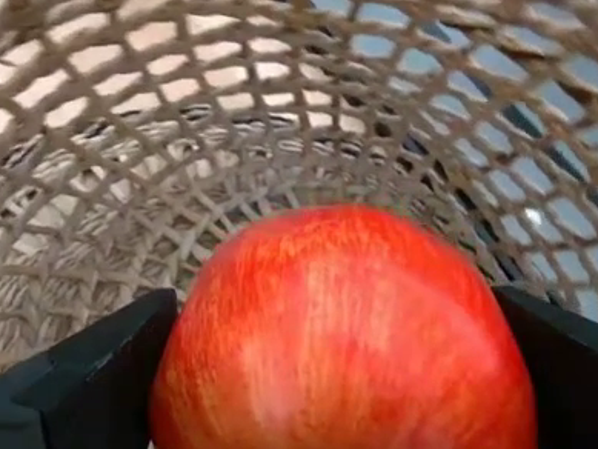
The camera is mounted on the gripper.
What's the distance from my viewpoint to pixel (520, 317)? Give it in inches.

It's about 3.7 inches away.

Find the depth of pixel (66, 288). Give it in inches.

9.9 inches or so.

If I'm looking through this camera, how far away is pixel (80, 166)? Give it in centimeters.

Roughly 24.5 centimeters.

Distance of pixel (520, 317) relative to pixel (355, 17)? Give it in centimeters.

Around 15.8 centimeters.

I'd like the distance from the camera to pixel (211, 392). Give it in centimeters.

I'd estimate 7.6 centimeters.

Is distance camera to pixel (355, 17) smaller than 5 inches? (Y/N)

N

